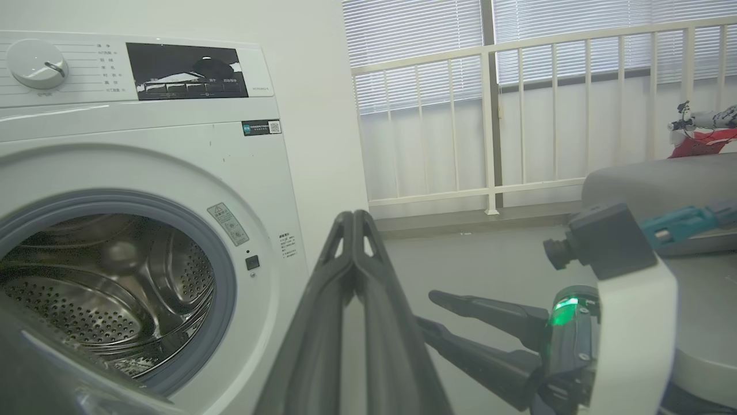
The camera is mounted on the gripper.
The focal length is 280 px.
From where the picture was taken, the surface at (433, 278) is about 46.2 inches away.
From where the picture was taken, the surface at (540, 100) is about 55.8 inches away.
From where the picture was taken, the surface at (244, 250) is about 19.5 inches away.
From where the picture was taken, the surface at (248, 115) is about 18.1 inches away.
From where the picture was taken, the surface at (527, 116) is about 56.7 inches away.
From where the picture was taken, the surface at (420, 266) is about 50.7 inches away.
